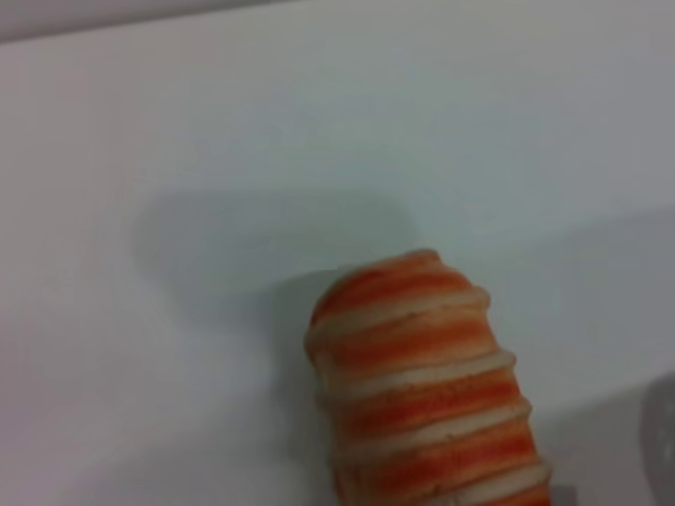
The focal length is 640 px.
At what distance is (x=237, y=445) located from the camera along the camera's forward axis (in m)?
0.228

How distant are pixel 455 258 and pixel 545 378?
0.057m

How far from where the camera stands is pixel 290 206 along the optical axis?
0.264m

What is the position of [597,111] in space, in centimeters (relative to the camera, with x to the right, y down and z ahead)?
(12.1, -6.6, 29.4)

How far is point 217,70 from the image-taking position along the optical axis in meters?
0.286

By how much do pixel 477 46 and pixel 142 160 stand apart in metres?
0.161

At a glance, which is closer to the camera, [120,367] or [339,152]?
[120,367]

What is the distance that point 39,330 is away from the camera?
23.7 cm

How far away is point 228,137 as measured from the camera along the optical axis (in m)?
0.275

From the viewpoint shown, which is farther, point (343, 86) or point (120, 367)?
point (343, 86)

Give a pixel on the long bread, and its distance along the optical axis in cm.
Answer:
[423, 389], 18.1 cm

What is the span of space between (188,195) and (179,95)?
0.048m

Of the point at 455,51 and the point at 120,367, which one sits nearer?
the point at 120,367

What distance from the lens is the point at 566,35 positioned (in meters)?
0.309

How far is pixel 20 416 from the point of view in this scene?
22.6 cm

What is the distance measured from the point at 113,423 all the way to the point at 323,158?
5.19 inches

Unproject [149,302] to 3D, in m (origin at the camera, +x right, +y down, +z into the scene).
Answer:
(-0.069, 0.018, 0.246)

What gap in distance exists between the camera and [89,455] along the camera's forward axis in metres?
0.224
